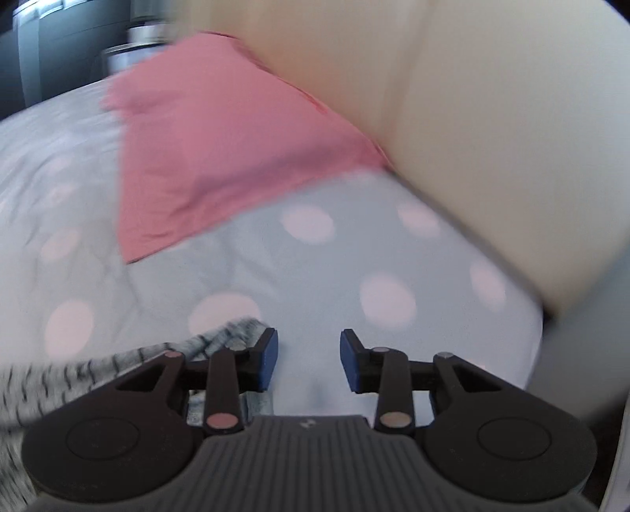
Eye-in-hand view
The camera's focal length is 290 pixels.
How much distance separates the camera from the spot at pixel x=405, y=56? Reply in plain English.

About 39.2 centimeters from the camera.

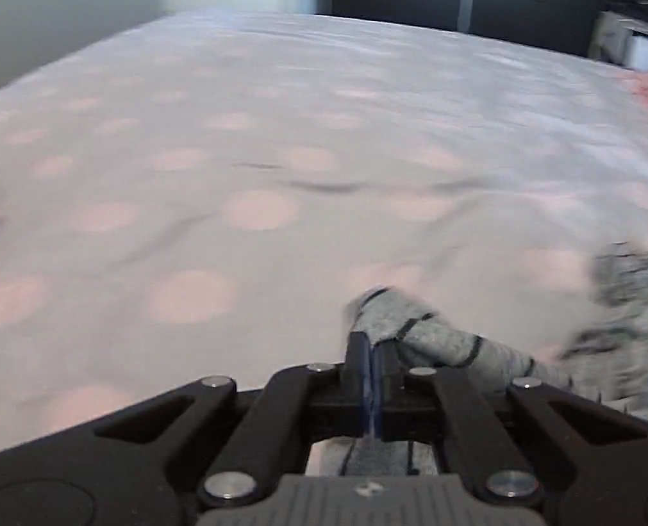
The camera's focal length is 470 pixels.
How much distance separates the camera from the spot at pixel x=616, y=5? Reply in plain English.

About 160.1 centimeters from the camera.

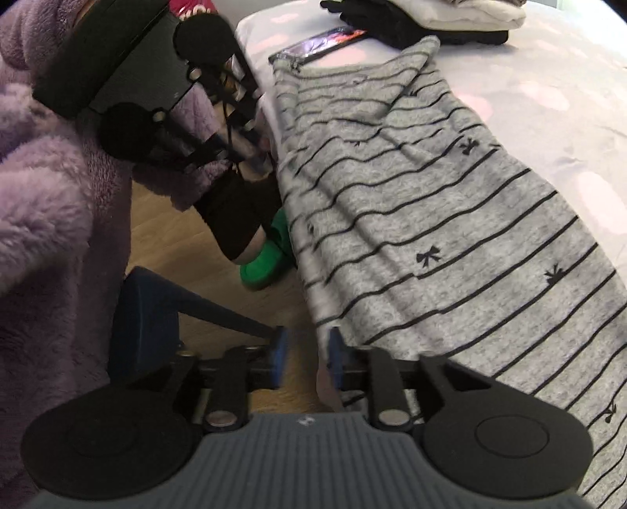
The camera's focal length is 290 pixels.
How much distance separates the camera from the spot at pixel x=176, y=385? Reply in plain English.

About 6.6 centimeters from the camera.

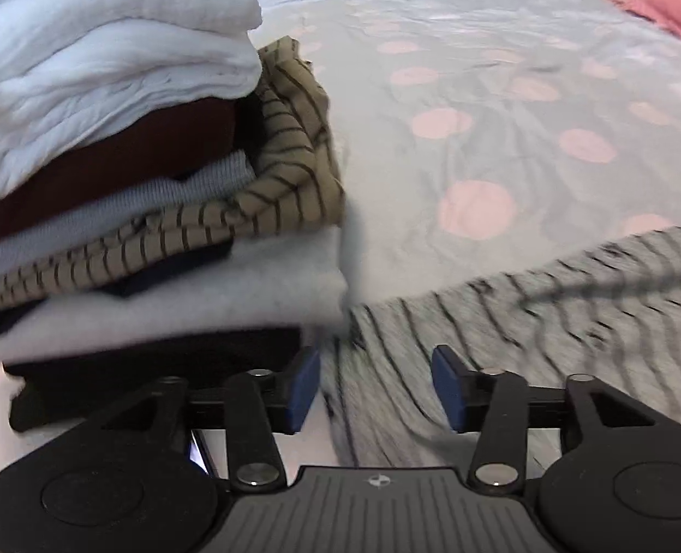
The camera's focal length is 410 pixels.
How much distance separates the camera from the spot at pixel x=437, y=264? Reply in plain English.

About 30.2 centimeters from the camera.

